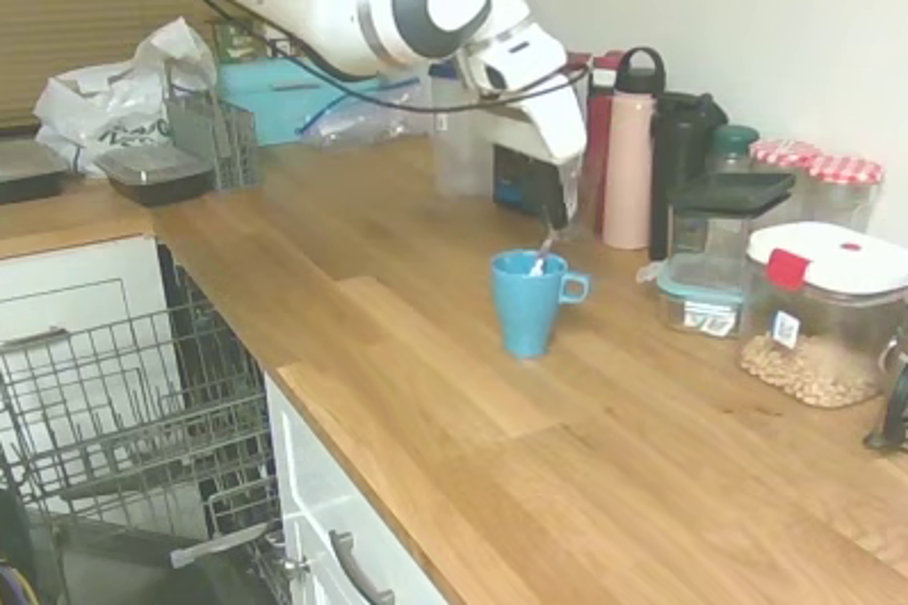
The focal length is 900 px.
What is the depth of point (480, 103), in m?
0.968
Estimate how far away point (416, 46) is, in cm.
77.3
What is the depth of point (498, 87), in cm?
84.1
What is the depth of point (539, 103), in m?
0.824
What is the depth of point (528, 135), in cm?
87.8
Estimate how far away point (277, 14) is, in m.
0.804
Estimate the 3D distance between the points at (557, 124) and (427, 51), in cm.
13.9
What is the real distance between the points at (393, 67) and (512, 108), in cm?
13.3
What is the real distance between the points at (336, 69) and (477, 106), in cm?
18.0
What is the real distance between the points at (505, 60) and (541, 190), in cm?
15.7
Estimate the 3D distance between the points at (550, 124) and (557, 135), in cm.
1.3
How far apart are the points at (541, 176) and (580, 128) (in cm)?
9.5
